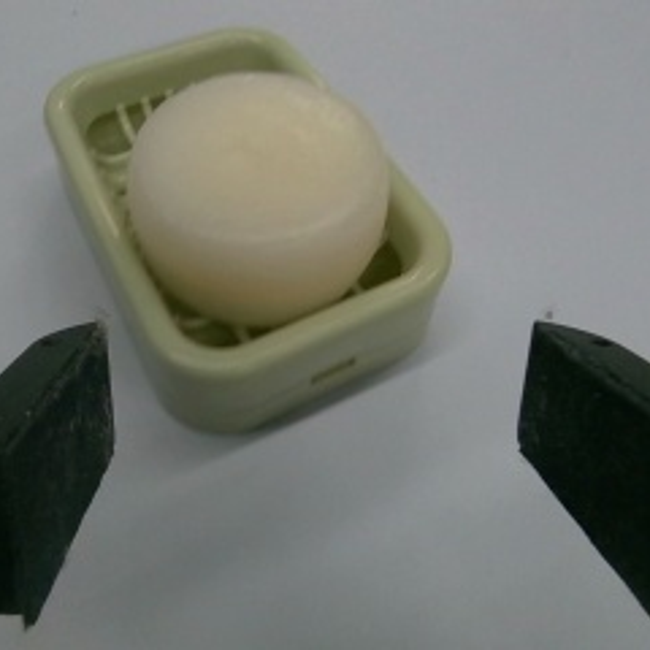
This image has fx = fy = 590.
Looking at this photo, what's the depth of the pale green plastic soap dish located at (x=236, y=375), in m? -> Its depth is about 0.136 meters.
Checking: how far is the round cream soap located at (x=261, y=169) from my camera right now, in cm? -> The round cream soap located at (x=261, y=169) sits about 14.1 centimeters away.
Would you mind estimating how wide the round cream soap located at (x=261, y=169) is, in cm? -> Probably around 6.4 centimeters.
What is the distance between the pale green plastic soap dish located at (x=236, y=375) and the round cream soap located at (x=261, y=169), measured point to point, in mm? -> It's about 50 millimeters.
